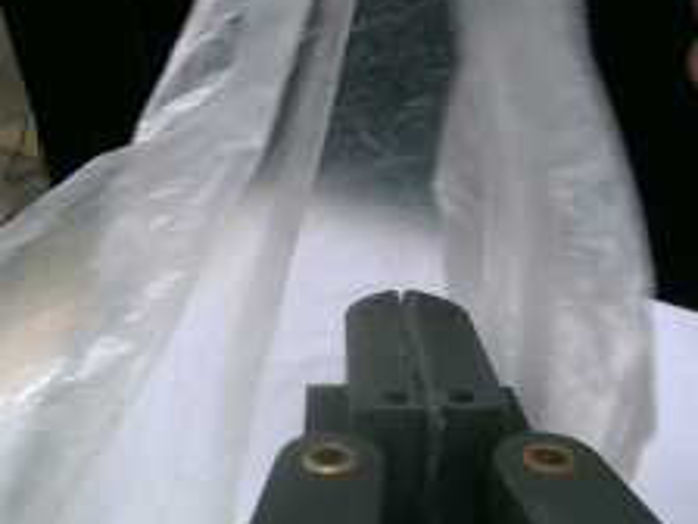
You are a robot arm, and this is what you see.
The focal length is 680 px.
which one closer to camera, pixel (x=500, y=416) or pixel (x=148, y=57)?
Pixel (x=500, y=416)
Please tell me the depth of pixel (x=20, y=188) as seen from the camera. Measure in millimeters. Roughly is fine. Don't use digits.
Two thousand sixty millimetres
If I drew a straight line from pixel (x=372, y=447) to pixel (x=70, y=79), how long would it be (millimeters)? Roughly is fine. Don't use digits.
One thousand five hundred ninety-two millimetres
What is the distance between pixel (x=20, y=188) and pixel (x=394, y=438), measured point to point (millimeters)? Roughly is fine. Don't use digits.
Two thousand two hundred thirty-six millimetres
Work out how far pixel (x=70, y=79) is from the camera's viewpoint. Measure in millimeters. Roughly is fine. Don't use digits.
One thousand four hundred eighty-three millimetres
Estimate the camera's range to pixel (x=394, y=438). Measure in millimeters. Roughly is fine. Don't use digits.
Seventy-nine millimetres
